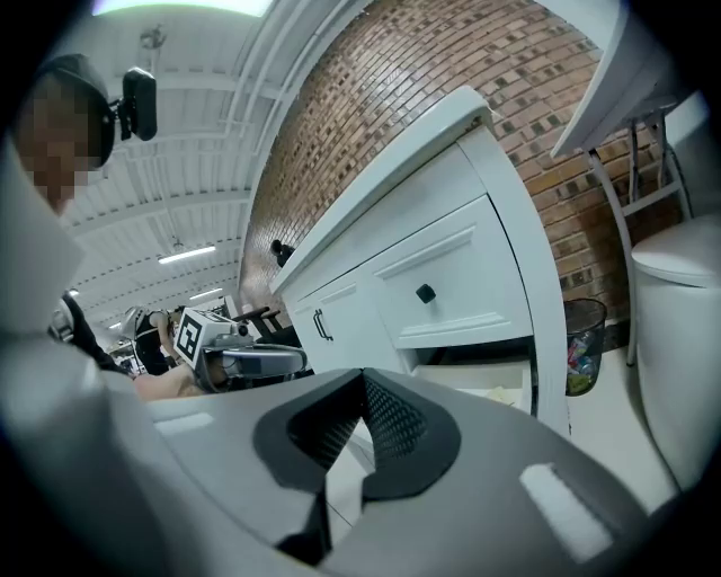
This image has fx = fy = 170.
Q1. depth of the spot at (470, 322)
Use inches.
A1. About 10.1 inches

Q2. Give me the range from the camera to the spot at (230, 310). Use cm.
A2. About 342.6 centimetres

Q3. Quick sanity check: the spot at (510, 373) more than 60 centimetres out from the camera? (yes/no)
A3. No

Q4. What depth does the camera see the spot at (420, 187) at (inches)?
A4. About 10.0 inches

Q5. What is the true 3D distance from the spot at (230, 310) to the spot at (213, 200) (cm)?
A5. About 250.6 centimetres

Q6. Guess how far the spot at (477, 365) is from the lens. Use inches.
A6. About 11.6 inches

